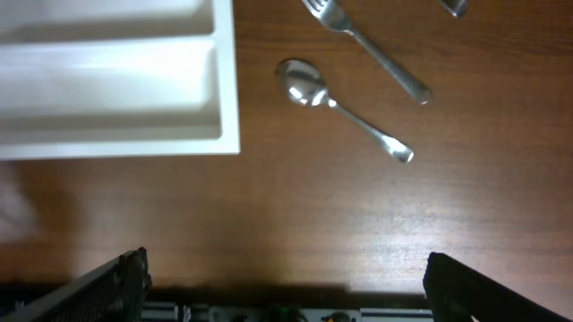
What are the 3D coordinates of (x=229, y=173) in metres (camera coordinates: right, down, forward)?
(-0.068, 0.018, 0.366)

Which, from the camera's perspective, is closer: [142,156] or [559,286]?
[142,156]

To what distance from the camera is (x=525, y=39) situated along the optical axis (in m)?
0.321

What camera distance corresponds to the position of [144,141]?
0.309 metres

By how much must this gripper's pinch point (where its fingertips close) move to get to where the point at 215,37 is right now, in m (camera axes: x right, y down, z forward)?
(-0.068, -0.157, 0.192)

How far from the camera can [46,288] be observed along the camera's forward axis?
412 millimetres

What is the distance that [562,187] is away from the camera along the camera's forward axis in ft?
1.177

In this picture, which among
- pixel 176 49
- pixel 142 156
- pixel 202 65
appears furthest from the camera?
pixel 142 156

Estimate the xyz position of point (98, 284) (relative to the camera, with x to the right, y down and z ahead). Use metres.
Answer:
(-0.046, 0.031, 0.071)

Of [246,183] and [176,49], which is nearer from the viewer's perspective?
[176,49]

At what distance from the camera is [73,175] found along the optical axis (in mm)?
372

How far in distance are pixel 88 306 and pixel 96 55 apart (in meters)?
0.354

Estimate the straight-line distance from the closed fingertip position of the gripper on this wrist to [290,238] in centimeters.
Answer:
29.7

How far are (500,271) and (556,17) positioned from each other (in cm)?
31.4

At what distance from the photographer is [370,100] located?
0.340 meters

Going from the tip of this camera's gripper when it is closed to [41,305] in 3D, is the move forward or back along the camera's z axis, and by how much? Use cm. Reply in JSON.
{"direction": "back", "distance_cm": 3.5}

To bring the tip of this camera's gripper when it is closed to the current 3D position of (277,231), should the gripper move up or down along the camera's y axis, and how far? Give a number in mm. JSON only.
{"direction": "down", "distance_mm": 59}

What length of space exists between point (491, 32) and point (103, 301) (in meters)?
0.412

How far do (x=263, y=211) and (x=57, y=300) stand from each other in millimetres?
317

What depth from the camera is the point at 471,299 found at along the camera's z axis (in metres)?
0.072

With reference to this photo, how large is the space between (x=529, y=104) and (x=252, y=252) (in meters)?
0.385

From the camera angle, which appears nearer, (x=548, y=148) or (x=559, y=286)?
(x=548, y=148)

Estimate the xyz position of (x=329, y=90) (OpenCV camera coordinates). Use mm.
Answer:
(53, -81, 339)

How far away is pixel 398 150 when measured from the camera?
35.3 centimetres

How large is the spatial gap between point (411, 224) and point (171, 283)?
33.6cm

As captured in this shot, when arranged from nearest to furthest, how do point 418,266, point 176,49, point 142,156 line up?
point 176,49, point 142,156, point 418,266

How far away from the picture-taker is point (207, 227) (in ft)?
1.258
